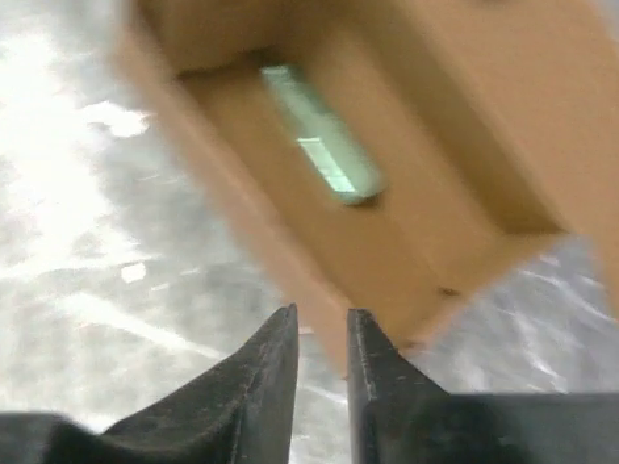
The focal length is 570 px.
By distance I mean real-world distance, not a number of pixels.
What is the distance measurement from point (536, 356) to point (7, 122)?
0.314 metres

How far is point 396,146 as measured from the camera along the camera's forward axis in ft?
0.977

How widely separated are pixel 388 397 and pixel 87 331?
0.810 feet

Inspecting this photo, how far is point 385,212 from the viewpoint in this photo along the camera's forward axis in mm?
308

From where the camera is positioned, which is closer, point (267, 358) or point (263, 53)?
point (267, 358)

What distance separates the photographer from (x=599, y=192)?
7.38 inches

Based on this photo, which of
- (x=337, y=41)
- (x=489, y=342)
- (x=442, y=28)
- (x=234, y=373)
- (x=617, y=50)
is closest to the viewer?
(x=234, y=373)

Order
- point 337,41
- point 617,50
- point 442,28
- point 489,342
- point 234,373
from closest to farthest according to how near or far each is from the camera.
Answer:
point 234,373 → point 617,50 → point 442,28 → point 337,41 → point 489,342

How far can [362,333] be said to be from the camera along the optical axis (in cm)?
11.9

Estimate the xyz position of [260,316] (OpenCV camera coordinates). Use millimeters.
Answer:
(-25, 45, 305)

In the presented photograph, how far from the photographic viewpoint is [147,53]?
22.9cm

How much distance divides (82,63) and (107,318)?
0.446 ft

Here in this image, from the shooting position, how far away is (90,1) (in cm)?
31.9

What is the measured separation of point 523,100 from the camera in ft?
0.632

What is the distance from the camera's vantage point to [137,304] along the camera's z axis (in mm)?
300

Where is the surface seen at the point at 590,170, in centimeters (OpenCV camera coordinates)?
(9.5, -2.1, 18.7)

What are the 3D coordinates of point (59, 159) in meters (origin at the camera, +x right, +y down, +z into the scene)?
(-0.129, -0.037, 0.306)

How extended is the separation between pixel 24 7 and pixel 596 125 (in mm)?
291

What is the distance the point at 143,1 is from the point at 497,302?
23.3 centimetres

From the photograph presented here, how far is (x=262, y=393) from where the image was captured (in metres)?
0.088

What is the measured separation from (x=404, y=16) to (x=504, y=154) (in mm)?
65

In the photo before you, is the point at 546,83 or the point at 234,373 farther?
the point at 546,83

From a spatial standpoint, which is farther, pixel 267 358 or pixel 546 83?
pixel 546 83
